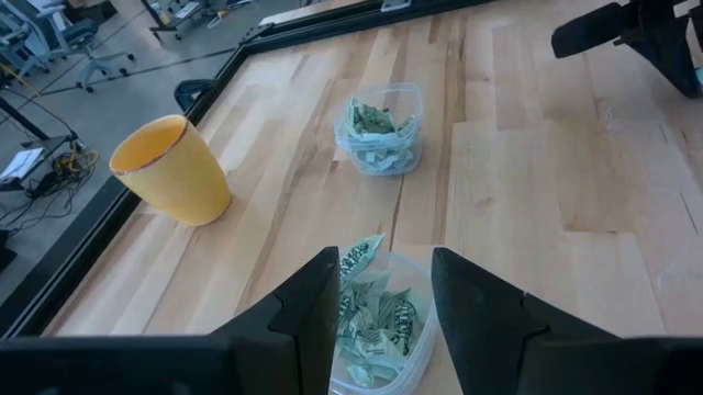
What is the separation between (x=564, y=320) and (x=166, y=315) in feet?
1.16

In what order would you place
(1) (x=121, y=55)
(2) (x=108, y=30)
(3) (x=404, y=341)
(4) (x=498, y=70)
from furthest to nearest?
(2) (x=108, y=30) > (1) (x=121, y=55) > (4) (x=498, y=70) > (3) (x=404, y=341)

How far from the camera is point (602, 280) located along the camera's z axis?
0.23m

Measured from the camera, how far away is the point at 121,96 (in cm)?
334.7

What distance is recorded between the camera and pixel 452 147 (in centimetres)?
35.7

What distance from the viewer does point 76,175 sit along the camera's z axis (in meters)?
2.58

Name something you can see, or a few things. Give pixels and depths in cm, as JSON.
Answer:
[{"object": "orange cup", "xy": [170, 169], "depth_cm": 33.1}]

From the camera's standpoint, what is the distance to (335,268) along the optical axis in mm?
91

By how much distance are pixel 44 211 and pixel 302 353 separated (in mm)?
3115

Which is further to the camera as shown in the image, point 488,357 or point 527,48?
point 527,48

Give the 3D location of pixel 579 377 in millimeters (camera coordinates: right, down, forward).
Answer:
(30, 23, 46)

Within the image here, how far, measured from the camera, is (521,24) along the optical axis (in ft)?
1.52

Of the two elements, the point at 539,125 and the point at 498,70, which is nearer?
the point at 539,125

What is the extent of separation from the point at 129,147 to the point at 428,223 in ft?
1.02

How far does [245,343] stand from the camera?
38 mm

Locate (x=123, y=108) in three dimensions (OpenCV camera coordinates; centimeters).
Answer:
(-205.0, -82.4, 312.5)

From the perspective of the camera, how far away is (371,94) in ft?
1.52

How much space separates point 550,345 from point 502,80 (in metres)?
0.41
